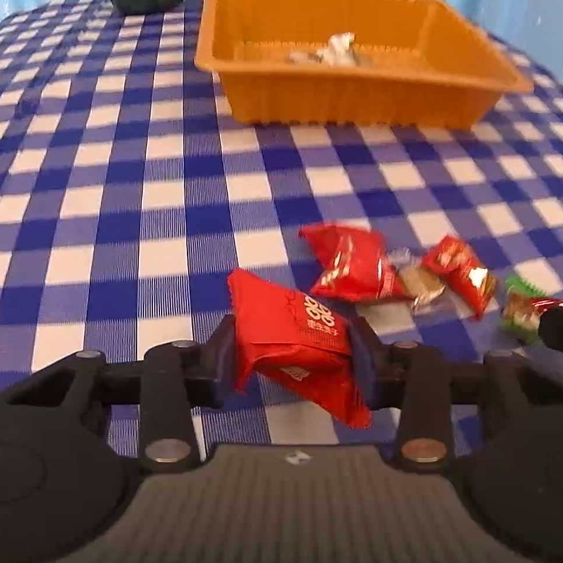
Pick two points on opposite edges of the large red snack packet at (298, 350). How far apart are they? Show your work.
Real span ≈ 3.2 cm
Edges: (286, 390), (315, 300)
Apparent span = √((315 - 286)² + (390 - 300)²) = 95 px
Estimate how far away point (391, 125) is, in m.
0.358
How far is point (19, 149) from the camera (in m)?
0.300
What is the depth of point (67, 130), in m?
0.321
